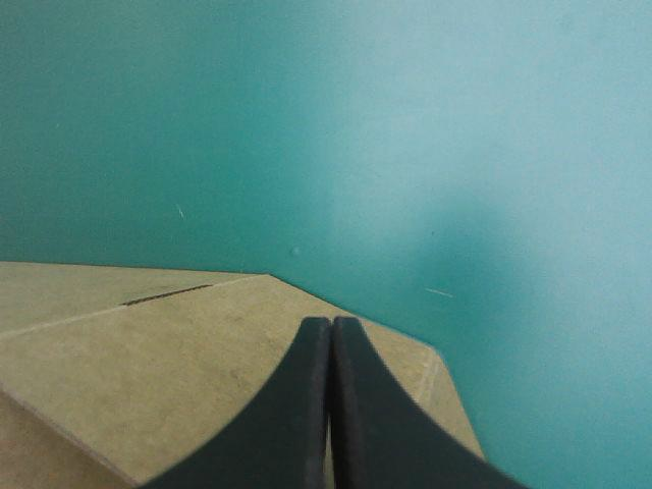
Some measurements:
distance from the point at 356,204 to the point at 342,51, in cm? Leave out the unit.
8.4
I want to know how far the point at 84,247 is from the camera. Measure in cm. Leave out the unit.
32.8
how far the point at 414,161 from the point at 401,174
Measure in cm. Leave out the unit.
0.9
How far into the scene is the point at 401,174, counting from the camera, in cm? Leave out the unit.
26.9
